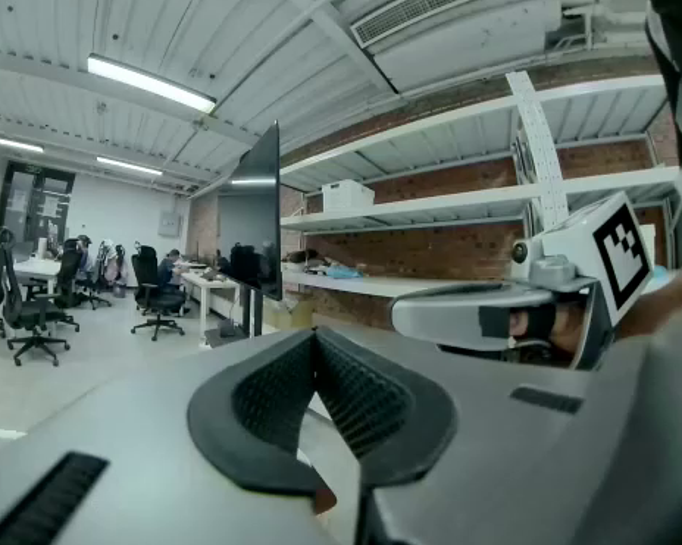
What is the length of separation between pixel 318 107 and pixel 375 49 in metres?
1.23

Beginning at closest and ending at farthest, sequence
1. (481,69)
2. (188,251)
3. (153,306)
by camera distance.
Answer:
(481,69) → (153,306) → (188,251)

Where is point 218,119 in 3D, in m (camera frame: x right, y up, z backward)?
(-1.588, 1.950, -2.168)

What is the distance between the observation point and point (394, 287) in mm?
1119

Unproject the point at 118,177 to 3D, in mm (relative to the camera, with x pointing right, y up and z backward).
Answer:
(-4876, 1854, -3138)

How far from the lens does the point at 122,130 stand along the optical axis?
1.93m

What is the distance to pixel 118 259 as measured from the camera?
339.6cm

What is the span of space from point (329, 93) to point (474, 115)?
176.1cm

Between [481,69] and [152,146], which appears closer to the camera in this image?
[481,69]

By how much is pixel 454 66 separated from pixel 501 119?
782 millimetres

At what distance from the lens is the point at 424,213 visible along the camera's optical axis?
46.59 inches

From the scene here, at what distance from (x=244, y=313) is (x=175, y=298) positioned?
186.6cm

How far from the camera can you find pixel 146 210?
4044mm

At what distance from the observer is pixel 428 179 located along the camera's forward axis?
159.1 centimetres

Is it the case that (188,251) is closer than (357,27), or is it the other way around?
(357,27)

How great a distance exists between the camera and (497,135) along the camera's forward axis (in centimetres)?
102.9

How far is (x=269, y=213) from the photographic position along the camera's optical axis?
805mm

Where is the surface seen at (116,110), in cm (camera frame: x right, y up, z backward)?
(-289.6, 194.6, -149.8)

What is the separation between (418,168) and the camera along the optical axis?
61.89 inches

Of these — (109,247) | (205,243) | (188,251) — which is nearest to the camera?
(109,247)

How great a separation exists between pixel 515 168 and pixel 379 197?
106.2cm

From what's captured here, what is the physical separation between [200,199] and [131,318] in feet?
10.52

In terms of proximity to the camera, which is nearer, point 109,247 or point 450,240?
point 450,240
